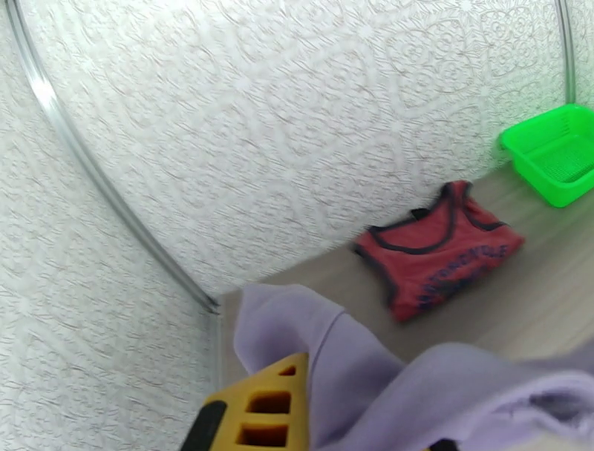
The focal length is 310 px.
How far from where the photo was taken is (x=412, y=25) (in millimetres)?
491

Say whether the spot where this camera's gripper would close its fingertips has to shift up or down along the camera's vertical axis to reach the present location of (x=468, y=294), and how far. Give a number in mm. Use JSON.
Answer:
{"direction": "down", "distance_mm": 91}

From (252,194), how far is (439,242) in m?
0.401

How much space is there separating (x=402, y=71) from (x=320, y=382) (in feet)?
1.996

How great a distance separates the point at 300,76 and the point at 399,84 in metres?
0.199

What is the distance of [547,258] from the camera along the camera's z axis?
472 millimetres

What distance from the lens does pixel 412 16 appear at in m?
0.480

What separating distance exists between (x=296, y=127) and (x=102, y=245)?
45.0cm

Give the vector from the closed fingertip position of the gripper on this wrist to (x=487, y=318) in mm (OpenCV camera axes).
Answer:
(315, 126, 368)

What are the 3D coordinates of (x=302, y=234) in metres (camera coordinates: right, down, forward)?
(-0.010, 0.034, 0.717)

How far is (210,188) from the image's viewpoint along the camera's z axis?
2.002 feet

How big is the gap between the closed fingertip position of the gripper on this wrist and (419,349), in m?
0.465

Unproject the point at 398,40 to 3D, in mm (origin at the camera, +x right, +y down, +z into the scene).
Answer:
(176, -345, 507)

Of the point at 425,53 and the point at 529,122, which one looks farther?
the point at 529,122

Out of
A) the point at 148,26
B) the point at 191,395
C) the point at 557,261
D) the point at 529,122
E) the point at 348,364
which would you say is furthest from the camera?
the point at 529,122

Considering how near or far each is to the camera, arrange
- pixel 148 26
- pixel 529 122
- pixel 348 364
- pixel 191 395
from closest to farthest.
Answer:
pixel 348 364 → pixel 148 26 → pixel 191 395 → pixel 529 122

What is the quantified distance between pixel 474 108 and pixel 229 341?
0.775 m

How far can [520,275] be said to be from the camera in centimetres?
48.1

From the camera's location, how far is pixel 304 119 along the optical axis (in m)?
0.570

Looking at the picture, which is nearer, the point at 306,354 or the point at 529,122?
the point at 306,354

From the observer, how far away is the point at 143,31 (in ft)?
1.332

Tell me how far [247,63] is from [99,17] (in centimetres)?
31.2

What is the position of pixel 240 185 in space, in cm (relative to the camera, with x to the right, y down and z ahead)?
(-13.4, -6.9, 62.2)

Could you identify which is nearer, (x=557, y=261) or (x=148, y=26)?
(x=148, y=26)

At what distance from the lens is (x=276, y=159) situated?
605mm

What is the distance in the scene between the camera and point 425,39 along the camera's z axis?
1.674 ft

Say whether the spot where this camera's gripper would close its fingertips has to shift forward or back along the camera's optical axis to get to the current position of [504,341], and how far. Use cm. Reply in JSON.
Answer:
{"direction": "forward", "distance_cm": 32.1}
